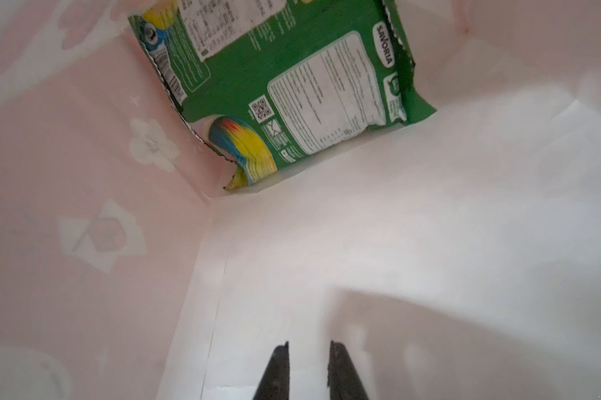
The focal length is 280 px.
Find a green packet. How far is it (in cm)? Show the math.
Location: (274, 44)
Endpoints: (166, 89), (394, 3)
Span in pixels = sqrt((394 - 166)^2 + (89 - 3)^2) = 244 px
True span: about 14.6 cm
Depth = focal length * true span / span in pixels = 280 * 14.6 / 244 = 16.8 cm
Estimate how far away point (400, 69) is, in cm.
16.2
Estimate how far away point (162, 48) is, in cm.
17.2
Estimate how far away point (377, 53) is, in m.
0.158
